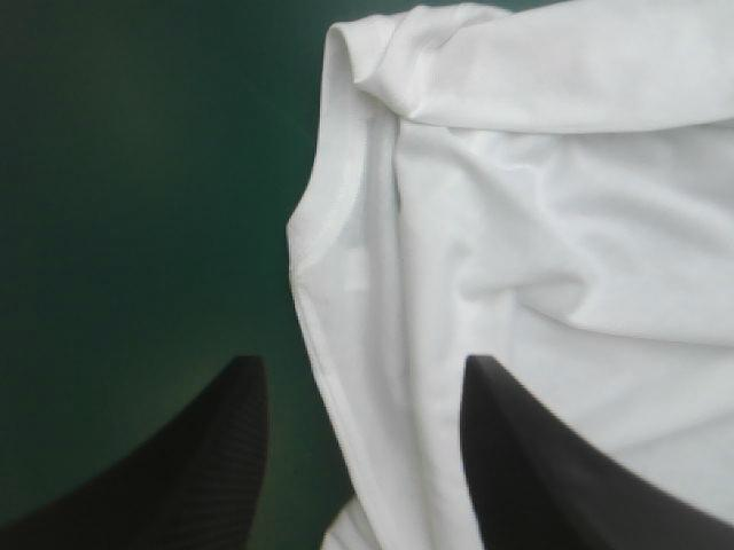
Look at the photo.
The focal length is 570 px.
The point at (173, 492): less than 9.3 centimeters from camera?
Yes.
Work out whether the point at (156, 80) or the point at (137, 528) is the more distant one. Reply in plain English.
Given the point at (156, 80) and the point at (137, 528), the farther one from the lens is the point at (156, 80).
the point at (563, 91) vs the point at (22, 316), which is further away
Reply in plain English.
Between the point at (563, 91) and the point at (22, 316), the greater distance from the camera belongs to the point at (22, 316).
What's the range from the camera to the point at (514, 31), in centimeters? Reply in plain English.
From the lens, the point at (514, 31) is about 27.5 centimeters away.
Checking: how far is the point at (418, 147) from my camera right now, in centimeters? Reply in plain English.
The distance from the camera to the point at (418, 147) is 28.3 centimeters.
